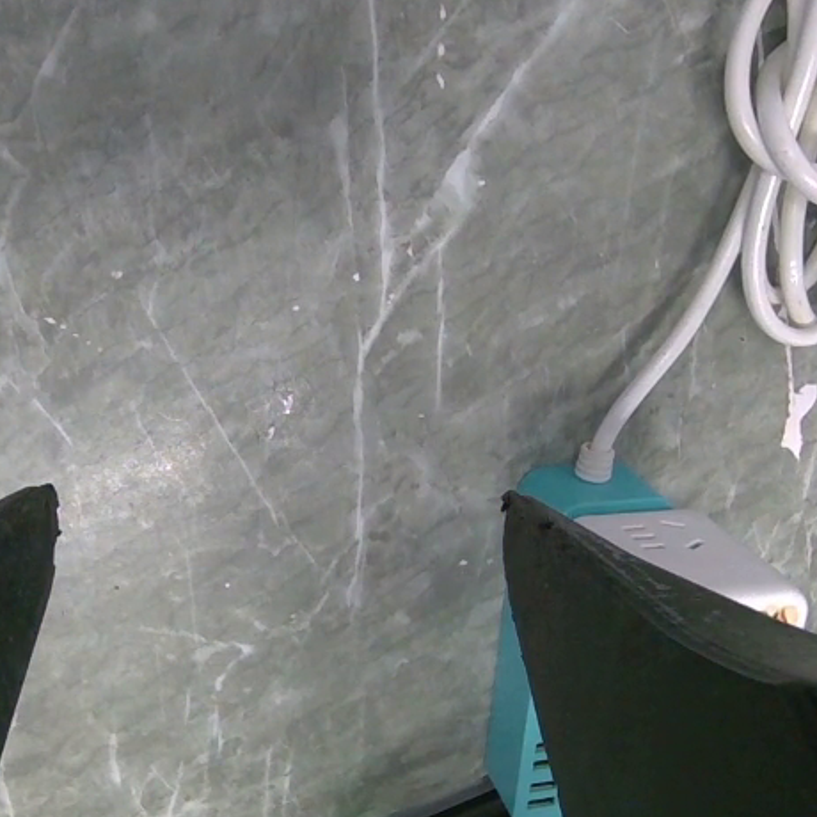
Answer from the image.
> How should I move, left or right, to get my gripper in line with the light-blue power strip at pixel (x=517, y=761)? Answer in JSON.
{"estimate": "right"}
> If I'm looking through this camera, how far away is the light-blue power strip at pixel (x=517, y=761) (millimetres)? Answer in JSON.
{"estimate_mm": 317}
